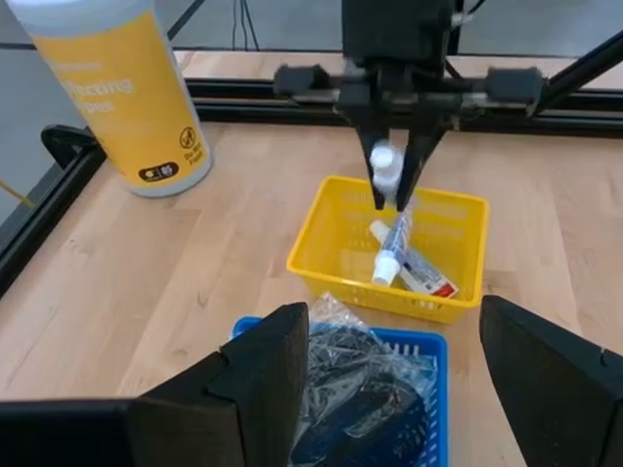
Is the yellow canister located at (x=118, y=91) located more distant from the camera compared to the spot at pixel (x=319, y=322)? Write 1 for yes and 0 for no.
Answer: 1
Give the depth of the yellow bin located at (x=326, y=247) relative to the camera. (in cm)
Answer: 39.5 centimetres
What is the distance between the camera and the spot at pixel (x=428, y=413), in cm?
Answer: 26.4 centimetres
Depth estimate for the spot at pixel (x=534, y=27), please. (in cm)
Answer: 223.1 centimetres
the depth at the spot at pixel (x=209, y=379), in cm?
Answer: 6.6 centimetres
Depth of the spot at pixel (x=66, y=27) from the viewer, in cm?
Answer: 34.8 centimetres
